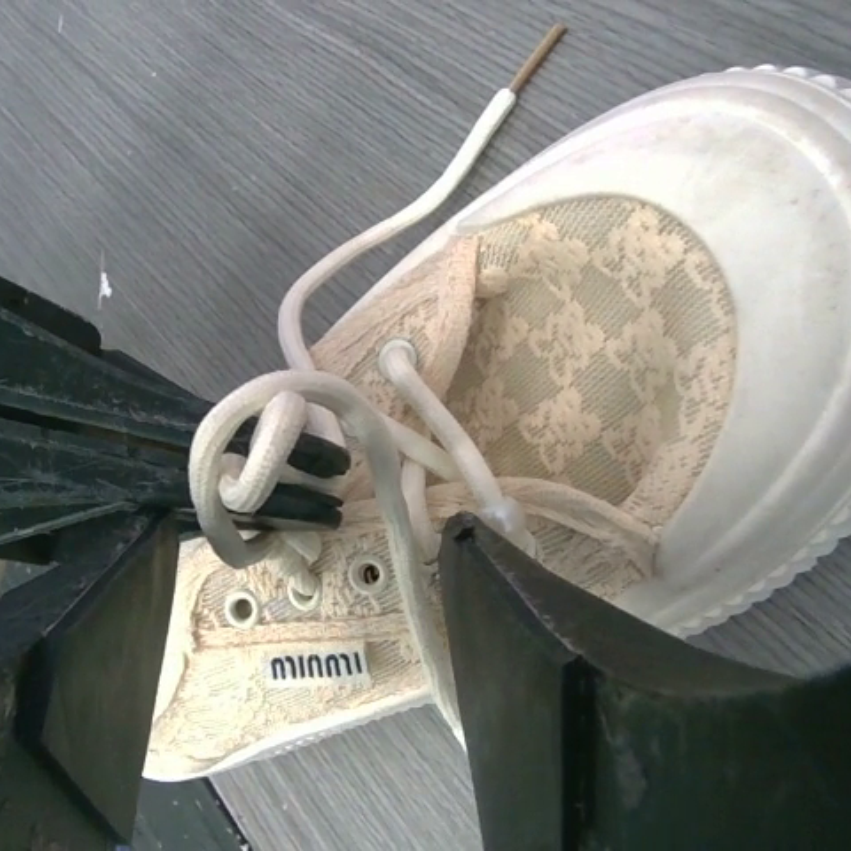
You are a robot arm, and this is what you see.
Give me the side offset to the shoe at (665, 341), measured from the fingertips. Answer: I'd say 63 millimeters to the right.
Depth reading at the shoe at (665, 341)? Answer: Roughly 133 millimeters from the viewpoint.
